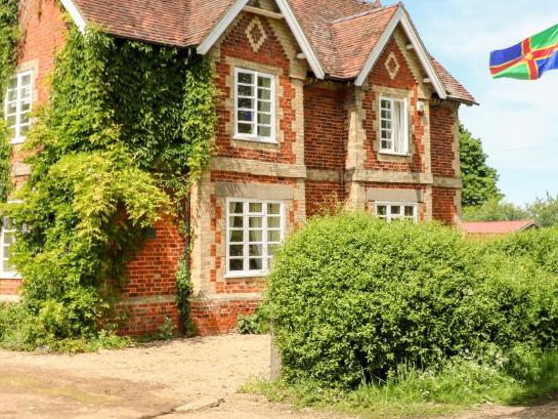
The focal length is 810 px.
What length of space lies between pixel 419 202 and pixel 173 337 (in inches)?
357

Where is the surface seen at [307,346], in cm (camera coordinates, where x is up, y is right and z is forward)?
(-177, 38, 1063)

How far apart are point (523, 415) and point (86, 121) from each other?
11.2 m

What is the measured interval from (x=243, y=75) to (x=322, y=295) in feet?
34.4

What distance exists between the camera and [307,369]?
10.9m

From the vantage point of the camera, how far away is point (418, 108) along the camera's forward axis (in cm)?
2392

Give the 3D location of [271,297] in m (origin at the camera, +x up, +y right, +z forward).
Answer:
(-1.18, -0.09, 11.12)

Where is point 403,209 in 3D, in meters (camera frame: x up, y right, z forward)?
(0.00, 3.66, 23.53)

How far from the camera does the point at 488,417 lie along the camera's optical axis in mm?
9439

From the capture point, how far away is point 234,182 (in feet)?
63.9

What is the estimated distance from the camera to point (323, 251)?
10.8m

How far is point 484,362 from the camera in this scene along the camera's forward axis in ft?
35.4

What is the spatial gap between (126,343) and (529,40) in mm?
14138

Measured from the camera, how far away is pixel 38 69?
18.9m

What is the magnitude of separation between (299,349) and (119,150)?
8.07 metres

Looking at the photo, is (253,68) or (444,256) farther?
(253,68)

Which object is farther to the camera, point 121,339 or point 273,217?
point 273,217

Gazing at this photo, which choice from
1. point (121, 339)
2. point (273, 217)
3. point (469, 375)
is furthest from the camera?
point (273, 217)

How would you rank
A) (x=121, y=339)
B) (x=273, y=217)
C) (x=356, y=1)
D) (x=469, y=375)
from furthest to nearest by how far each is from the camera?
1. (x=356, y=1)
2. (x=273, y=217)
3. (x=121, y=339)
4. (x=469, y=375)

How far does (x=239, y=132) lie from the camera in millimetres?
19733

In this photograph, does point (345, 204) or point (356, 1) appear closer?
point (345, 204)

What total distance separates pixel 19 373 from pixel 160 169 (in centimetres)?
600

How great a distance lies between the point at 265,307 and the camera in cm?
1118
